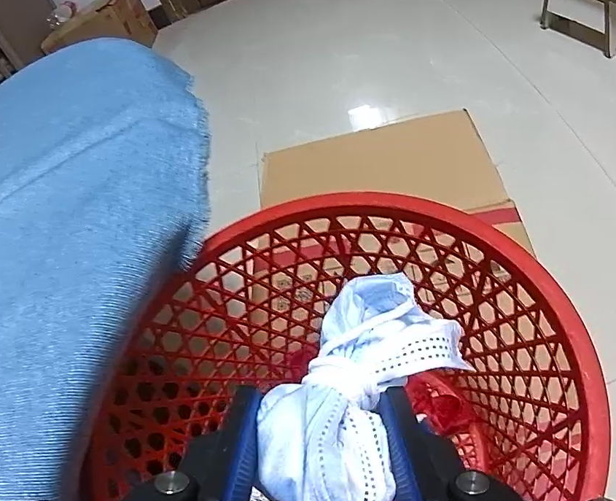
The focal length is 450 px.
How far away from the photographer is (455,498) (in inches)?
2.78

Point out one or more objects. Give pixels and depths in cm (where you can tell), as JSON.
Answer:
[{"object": "knotted white bag", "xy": [344, 421], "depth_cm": 9.9}, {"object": "small white stool", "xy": [585, 2], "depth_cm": 103.1}, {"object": "red mesh basket", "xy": [578, 352]}]

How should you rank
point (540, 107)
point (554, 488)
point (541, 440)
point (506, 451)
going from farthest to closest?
point (540, 107) → point (506, 451) → point (541, 440) → point (554, 488)

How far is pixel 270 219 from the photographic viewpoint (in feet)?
0.787

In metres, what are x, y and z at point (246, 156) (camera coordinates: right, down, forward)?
(-0.175, -0.271, 1.260)

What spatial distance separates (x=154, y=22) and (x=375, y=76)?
1625mm

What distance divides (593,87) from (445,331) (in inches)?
50.22

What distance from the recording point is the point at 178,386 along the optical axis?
0.815 ft

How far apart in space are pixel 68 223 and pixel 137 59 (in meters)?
0.201

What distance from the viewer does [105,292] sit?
183 mm

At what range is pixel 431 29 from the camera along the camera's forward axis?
1402mm

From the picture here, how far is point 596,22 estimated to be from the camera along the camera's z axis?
104.3 cm

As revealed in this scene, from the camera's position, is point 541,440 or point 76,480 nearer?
point 76,480

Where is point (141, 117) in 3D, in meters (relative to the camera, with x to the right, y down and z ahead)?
(-0.109, -0.088, 0.270)

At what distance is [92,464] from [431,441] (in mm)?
167

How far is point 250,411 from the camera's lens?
10.5 cm

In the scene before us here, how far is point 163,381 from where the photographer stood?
23.8cm

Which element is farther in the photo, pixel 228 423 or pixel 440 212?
pixel 440 212
